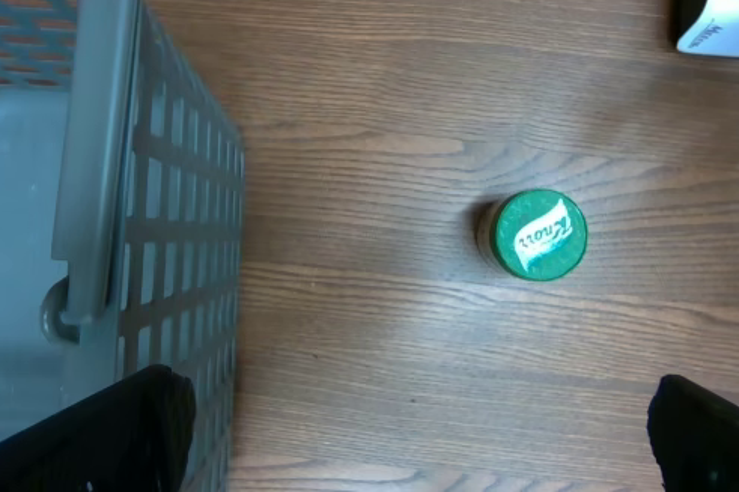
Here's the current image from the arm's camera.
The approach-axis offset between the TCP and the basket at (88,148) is 7.1 centimetres.
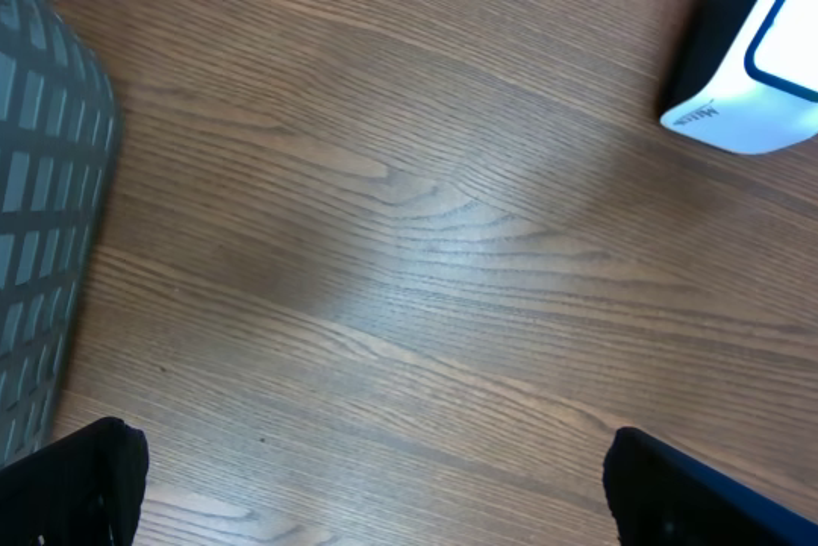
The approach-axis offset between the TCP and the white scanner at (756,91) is 26.1 centimetres.
